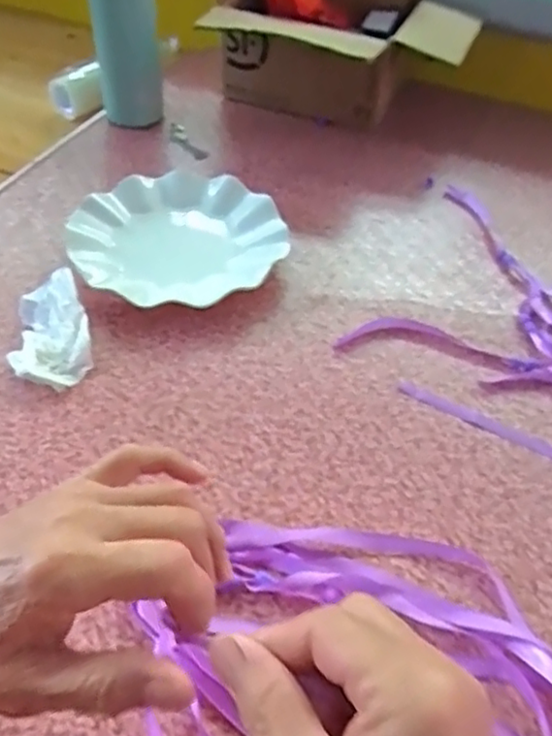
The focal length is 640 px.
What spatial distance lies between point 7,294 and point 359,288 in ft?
0.973

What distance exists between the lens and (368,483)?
1.390 ft

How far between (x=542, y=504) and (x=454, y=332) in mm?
160

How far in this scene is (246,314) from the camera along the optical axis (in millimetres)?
524

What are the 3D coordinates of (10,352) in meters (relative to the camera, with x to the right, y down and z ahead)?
(-0.200, -0.012, 0.479)

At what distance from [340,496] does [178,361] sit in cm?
16.3

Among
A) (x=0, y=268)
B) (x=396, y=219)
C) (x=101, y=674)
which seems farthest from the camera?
(x=396, y=219)

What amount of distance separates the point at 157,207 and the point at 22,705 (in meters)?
0.456

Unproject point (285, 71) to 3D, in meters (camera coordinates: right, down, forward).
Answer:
(0.011, -0.341, 0.725)

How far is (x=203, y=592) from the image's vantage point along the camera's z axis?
0.248 m

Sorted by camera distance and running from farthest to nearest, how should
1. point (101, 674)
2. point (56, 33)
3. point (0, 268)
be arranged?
1. point (56, 33)
2. point (0, 268)
3. point (101, 674)

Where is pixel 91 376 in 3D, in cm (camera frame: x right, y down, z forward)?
(-13.7, 0.6, 47.3)

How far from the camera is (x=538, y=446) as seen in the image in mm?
451

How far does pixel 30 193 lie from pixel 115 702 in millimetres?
524

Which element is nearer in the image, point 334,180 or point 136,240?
point 136,240

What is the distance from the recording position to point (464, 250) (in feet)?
1.937

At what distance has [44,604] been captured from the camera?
23.3cm

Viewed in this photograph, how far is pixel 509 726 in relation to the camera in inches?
13.06

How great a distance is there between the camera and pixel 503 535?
1.326ft

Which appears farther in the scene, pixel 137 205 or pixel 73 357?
pixel 137 205

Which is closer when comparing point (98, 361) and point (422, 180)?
point (98, 361)

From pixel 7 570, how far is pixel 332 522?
8.49 inches

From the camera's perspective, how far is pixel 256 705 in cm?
21.5
